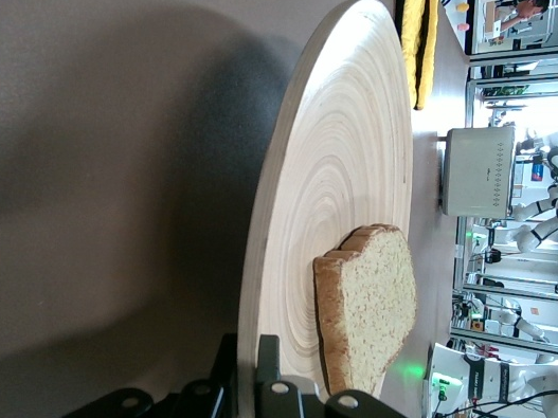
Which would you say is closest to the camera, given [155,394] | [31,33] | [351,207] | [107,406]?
[107,406]

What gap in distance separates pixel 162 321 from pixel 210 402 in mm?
95

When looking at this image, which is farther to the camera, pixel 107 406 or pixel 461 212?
pixel 461 212

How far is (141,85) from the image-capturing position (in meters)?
0.181

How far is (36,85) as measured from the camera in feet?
0.458

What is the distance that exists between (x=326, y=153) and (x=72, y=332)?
0.180 meters

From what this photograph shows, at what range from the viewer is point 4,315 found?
13.3 centimetres

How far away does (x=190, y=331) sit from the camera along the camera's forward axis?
0.218 metres

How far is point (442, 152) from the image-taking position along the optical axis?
1.142 m

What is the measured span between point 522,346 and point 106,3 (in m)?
2.003

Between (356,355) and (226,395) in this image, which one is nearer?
(226,395)

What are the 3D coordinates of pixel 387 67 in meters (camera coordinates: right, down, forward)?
(0.079, -0.104, 0.303)

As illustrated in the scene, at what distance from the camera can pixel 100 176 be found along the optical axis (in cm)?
16.4

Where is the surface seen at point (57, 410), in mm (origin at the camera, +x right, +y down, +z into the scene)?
(-84, 76, 151)

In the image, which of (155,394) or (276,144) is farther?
(155,394)

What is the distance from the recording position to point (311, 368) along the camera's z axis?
0.265 meters

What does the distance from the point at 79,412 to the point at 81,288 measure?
6.3 centimetres

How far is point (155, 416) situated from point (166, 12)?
171 millimetres

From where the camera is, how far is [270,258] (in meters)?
0.152

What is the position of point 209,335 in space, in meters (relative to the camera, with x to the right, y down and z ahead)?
(-0.040, 0.073, 0.234)

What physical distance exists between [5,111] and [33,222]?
37mm

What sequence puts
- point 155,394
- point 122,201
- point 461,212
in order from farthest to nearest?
point 461,212
point 155,394
point 122,201

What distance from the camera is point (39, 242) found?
143 mm
